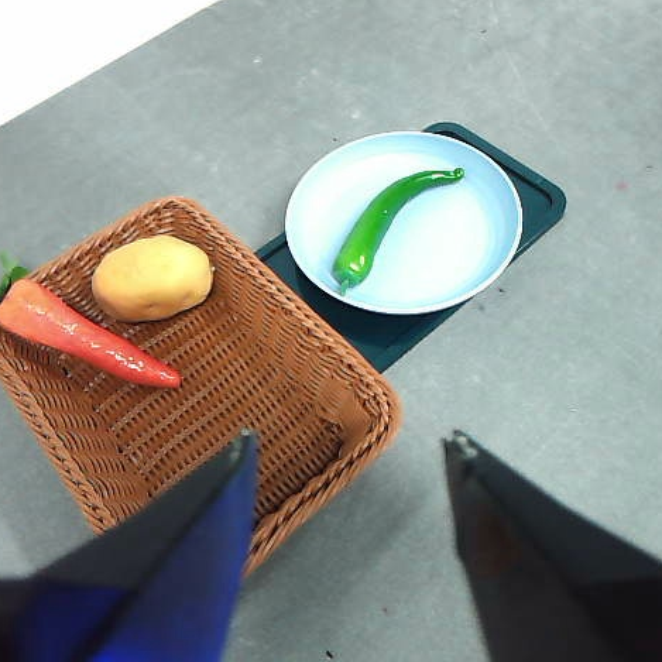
Is the basket weave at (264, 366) left or right of the gripper, and by how much, in inches? Reply in plain English.
Answer: About 2.7 in to the left.
how far is the hand from the green pepper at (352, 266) at the finger tips
Use inches. Reply in plain English.
Answer: It's 15.7 in.
How far ahead of your fingertips is the basket weave, counting only the way the gripper faces, in inches? Reply in plain English.
Answer: 13.4 in ahead.
